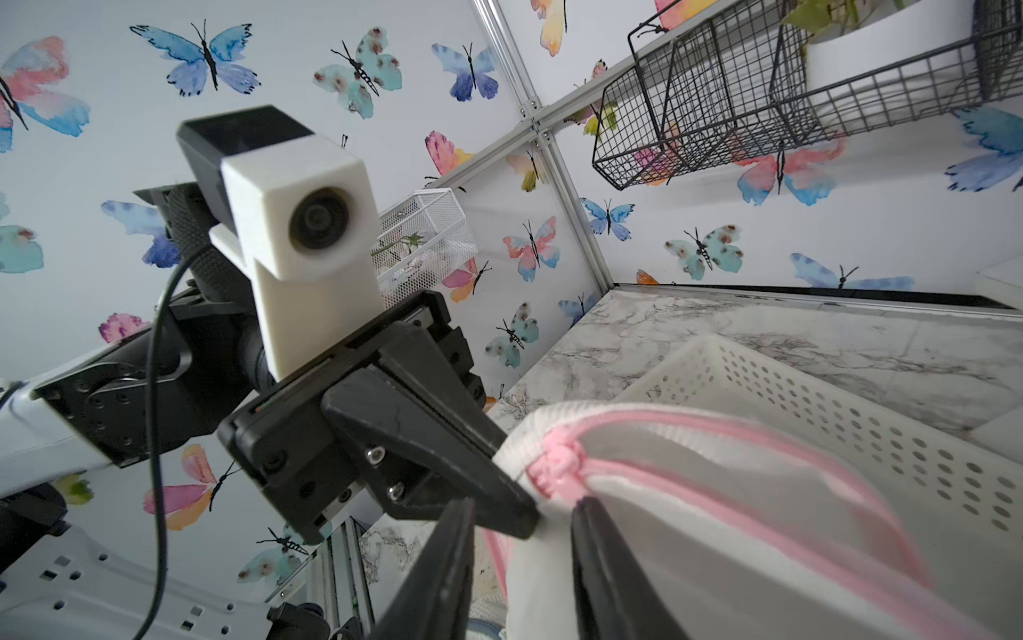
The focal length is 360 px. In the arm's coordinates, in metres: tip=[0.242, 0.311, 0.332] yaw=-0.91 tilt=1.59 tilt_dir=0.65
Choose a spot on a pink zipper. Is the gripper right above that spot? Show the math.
Pink zipper: pixel (558, 460)
Going straight down, the gripper lands at: (546, 563)
Offset right in the picture ≈ 0.014 m
Offset up in the picture ≈ 0.010 m
Picture right, in the arm's axes = (cos(yaw), sin(yaw)) = (cos(-0.91), sin(-0.91)) = (0.614, -0.790)
Picture up, in the arm's axes = (-sin(yaw), cos(yaw)) = (0.790, 0.614)
Move = offset right · picture right + offset up · picture up = 0.014 · (0.614, -0.790) + 0.010 · (0.790, 0.614) = (0.016, -0.005) m
New position = tip + move = (0.242, 0.311) + (0.016, -0.005) = (0.258, 0.306) m
Distance to move = √(0.016² + (-0.005)²) = 0.017 m
Lined up (within 0.02 m)? 0.017 < 0.02, so yes
